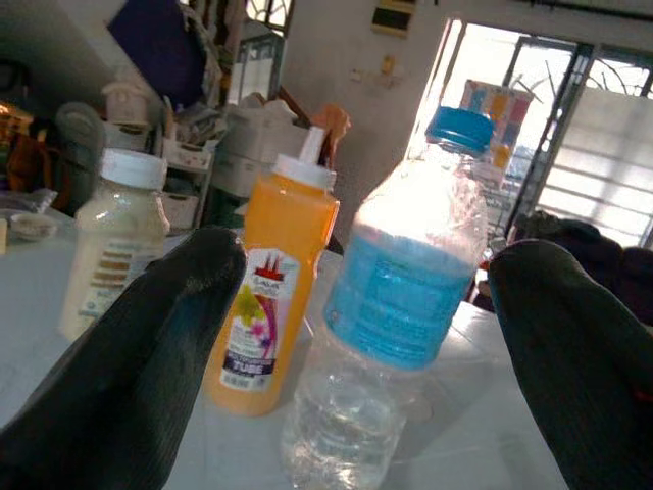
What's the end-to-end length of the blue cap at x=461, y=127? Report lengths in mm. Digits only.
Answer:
27
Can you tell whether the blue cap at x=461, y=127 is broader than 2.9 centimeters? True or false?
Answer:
false
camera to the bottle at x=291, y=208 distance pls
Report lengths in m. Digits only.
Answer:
0.225
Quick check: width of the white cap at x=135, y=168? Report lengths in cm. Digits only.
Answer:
2.1
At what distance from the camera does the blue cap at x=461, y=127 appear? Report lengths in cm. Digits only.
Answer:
17.9
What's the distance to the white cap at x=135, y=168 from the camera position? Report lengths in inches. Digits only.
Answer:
9.8
